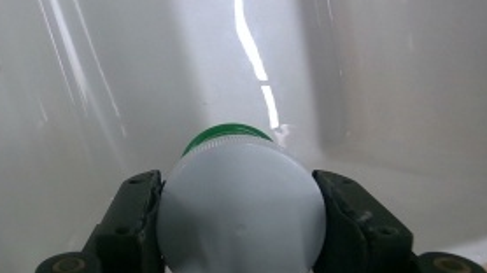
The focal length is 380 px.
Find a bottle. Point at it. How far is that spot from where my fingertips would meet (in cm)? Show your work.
Where the fingertips would meet: at (236, 203), depth ≈ 11.2 cm
Bottle: at (239, 230), depth ≈ 8.8 cm
Ahead = object depth - fingertip depth = 8.8 - 11.2 = -2.4 cm
Right of the fingertips ≈ -0.1 cm
Down from the fingertips ≈ 0.5 cm
Straight-line distance = √(ahead² + right² + down²) = √((-2.4)² + (-0.1)² + 0.5²) = 2.5 cm
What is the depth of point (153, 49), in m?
0.204
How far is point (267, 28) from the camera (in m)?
0.204
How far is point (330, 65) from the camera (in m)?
0.210
